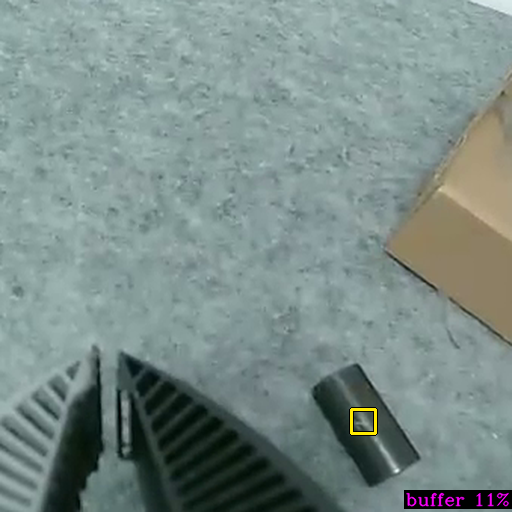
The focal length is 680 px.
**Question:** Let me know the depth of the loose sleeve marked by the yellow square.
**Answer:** 19.5 cm

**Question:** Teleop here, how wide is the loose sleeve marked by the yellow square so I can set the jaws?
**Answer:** 1.6 cm

